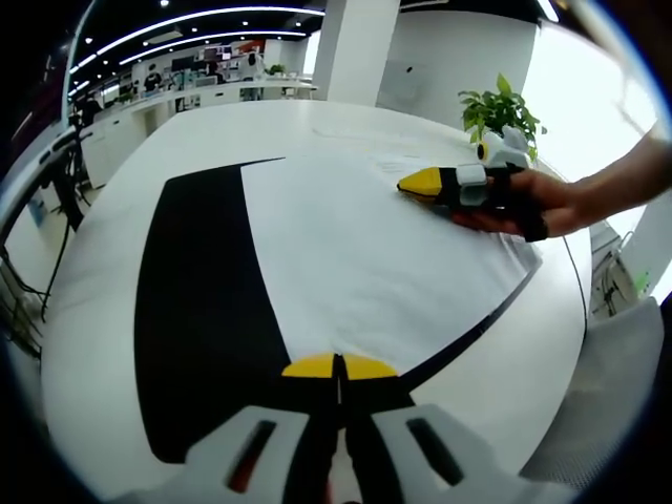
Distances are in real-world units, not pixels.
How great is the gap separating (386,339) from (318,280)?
63mm

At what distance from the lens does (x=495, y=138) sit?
0.194m

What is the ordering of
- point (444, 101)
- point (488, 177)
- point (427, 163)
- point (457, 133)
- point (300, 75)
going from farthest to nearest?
1. point (300, 75)
2. point (444, 101)
3. point (457, 133)
4. point (427, 163)
5. point (488, 177)

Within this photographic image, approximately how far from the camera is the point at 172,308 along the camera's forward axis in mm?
120

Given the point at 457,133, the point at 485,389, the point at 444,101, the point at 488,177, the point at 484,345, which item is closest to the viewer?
the point at 485,389

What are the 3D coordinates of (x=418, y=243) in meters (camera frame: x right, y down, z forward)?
(0.076, -0.009, 0.201)

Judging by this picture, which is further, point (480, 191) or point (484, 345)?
point (480, 191)

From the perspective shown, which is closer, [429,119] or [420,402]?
[420,402]

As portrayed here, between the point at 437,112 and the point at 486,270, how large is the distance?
297.9 cm

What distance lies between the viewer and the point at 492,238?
231 millimetres

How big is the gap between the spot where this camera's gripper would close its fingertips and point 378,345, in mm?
25

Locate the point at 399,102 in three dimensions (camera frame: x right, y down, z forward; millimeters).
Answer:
(913, -2258, 2682)

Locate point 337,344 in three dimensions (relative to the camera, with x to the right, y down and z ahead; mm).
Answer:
(-1, 56, 126)

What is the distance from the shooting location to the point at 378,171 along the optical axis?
29.5 cm

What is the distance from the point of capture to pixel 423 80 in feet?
7.120

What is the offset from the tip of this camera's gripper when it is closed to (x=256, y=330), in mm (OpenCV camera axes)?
(-55, -10, 10)

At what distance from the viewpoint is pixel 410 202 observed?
0.823ft

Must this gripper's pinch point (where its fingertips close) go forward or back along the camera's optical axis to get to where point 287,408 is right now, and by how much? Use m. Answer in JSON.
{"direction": "back", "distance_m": 0.052}

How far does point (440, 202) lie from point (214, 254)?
23.5 cm

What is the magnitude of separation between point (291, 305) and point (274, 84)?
255.8 centimetres

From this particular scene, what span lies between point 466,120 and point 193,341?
1056 millimetres

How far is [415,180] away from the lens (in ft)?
0.706

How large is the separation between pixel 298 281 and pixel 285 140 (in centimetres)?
32.0

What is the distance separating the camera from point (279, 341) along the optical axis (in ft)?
0.405

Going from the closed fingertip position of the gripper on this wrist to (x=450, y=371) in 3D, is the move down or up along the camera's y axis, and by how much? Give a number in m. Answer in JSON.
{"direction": "down", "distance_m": 0.024}

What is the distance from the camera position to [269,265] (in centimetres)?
16.2
